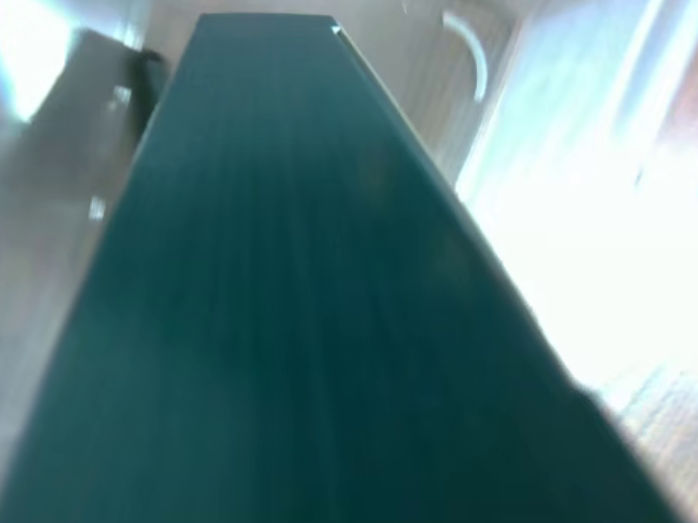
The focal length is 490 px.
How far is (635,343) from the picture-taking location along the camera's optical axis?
25.7 cm

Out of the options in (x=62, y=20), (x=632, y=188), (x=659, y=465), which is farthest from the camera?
(x=659, y=465)

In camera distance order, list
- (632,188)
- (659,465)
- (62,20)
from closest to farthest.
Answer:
(62,20), (632,188), (659,465)

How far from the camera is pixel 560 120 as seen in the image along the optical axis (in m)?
0.231

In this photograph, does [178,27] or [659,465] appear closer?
[178,27]

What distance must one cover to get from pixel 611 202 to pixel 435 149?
0.287 feet

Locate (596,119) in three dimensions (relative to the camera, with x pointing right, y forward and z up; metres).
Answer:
(0.112, 0.232, 0.065)

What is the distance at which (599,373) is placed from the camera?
10.24 inches

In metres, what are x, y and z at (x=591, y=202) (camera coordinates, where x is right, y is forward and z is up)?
(0.114, 0.240, 0.028)

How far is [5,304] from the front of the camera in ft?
0.793

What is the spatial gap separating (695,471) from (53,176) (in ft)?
1.207

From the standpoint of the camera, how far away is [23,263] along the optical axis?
9.35 inches

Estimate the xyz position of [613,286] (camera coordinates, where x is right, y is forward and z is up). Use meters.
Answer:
(0.129, 0.250, -0.012)

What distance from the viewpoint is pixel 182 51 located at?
0.691ft

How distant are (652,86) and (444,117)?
0.304 feet

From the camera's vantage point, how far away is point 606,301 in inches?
9.90

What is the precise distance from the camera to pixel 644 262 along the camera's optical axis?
248mm

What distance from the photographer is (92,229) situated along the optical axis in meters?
0.234

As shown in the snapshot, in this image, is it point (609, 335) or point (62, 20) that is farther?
point (609, 335)

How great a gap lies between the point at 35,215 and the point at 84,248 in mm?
30

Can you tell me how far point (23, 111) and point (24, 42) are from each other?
31 mm

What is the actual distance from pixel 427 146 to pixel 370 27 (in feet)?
0.193

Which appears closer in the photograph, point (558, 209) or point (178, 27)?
point (178, 27)
